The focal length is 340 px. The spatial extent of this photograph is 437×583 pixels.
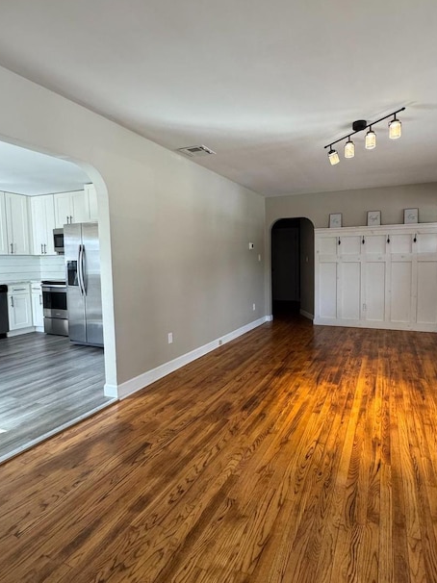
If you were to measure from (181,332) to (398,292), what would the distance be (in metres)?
3.98

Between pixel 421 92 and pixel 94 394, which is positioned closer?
pixel 421 92

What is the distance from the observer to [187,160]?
4.22m

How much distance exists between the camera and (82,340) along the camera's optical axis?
5.29 meters

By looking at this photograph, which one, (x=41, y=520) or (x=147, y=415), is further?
(x=147, y=415)

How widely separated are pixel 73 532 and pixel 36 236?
5942 mm

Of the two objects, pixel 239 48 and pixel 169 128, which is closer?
pixel 239 48

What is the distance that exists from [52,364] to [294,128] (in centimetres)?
396

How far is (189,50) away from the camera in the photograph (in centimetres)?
203

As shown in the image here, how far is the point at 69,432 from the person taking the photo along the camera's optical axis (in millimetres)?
2762

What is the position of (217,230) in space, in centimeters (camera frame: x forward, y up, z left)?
(500, 89, 0)

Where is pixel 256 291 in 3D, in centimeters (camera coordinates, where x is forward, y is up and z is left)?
(652, 0, -76)

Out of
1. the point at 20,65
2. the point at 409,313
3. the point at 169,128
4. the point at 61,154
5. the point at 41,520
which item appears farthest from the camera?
the point at 409,313

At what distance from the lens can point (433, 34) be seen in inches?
70.9

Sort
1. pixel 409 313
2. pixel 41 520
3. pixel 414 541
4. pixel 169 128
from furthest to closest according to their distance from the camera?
pixel 409 313
pixel 169 128
pixel 41 520
pixel 414 541

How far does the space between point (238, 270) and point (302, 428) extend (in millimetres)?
3418

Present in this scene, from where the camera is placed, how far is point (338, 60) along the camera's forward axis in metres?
2.10

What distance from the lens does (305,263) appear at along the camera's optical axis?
7.48 meters

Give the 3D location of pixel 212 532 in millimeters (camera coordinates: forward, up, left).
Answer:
(1681, -1158, 21)

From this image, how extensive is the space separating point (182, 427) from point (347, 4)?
2.87m

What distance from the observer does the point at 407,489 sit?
1866 millimetres

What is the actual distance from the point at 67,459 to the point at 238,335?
362 cm

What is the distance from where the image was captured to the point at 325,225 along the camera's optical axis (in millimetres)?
6342
